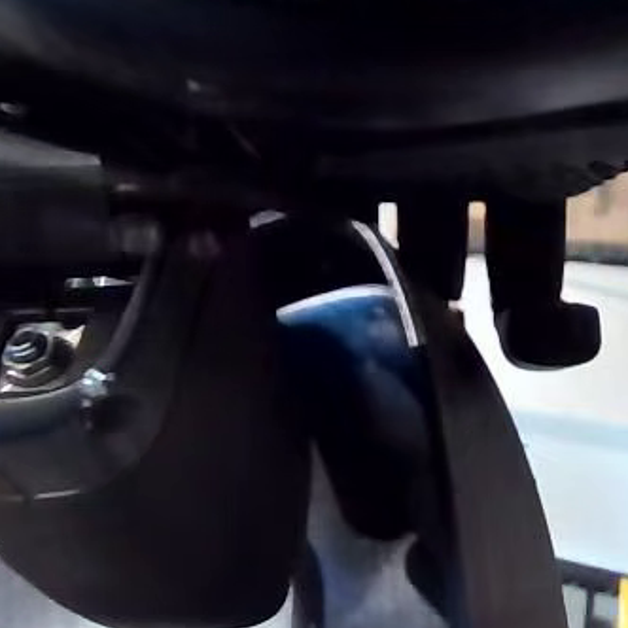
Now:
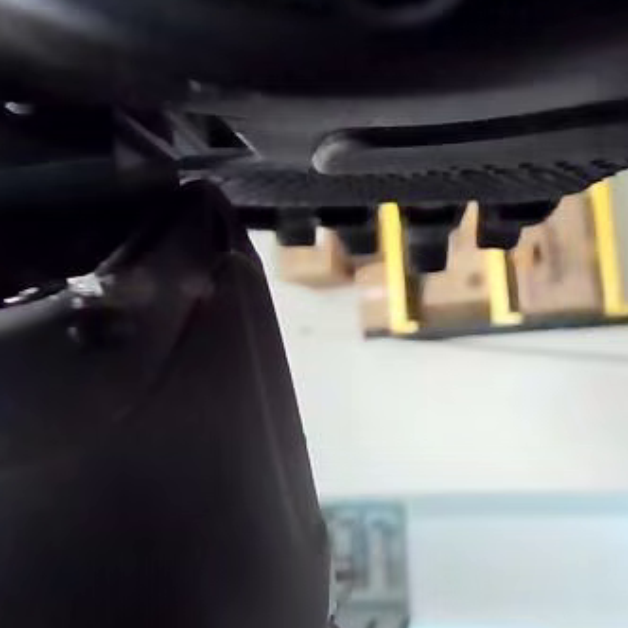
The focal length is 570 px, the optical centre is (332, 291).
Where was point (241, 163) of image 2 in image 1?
on the gripper
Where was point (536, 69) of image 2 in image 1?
on the gripper
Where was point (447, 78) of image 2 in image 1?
on the gripper
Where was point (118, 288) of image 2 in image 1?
on the gripper
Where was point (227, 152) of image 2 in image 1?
on the gripper
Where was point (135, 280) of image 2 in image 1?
on the gripper
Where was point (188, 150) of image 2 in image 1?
on the gripper
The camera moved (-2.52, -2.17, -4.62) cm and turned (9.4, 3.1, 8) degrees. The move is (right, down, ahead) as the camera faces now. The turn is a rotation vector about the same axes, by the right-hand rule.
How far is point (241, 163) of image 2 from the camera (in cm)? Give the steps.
Same point in image 1: it moves with the camera, so can't triangulate
Estimated depth: about 6.9 cm
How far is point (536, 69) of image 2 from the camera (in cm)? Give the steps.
Same point in image 1: it moves with the camera, so can't triangulate
Estimated depth: about 5.7 cm
